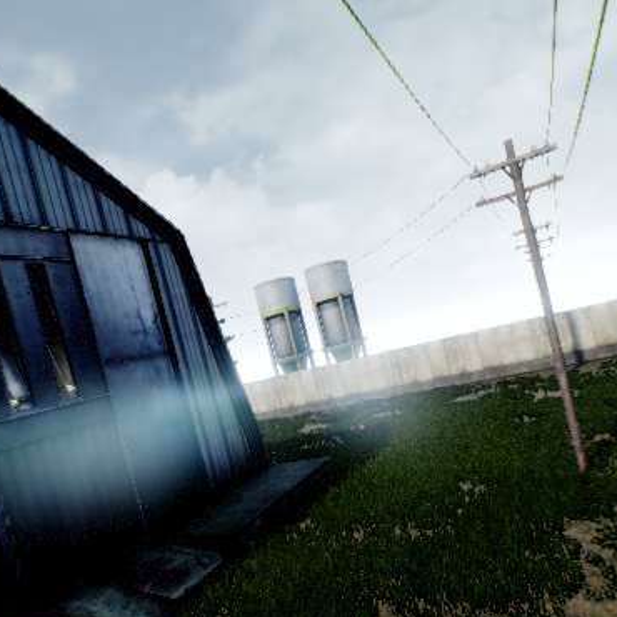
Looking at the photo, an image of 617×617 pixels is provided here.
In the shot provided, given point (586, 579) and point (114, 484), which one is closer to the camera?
point (586, 579)

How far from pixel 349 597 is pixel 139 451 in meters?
9.57

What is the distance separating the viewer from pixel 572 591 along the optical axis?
9.50 m

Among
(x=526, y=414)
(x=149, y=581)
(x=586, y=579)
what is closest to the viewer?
(x=586, y=579)

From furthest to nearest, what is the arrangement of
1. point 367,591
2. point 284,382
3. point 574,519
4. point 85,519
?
point 284,382 → point 85,519 → point 574,519 → point 367,591

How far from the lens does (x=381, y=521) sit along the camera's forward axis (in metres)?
15.3

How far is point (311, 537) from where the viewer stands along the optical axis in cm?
1507

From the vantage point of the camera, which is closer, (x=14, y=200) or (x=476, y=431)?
(x=14, y=200)

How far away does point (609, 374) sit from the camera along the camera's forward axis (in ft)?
96.2

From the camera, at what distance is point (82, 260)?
1789cm

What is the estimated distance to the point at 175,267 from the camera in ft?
73.6

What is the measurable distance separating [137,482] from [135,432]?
1.69 m

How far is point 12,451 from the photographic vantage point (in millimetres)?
13570

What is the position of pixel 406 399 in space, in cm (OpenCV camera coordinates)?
(701, 674, 3806)

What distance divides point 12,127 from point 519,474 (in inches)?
744

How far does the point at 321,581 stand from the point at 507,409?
1686cm

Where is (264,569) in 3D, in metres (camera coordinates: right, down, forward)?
(-1.16, 6.88, 13.24)

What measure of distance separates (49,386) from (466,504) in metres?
12.4

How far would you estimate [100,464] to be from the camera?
630 inches

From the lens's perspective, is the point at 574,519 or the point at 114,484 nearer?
the point at 574,519

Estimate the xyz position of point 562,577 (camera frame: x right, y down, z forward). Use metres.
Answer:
(4.94, 5.26, 9.90)

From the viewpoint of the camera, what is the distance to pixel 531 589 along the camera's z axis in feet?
31.5

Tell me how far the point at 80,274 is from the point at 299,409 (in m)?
30.0
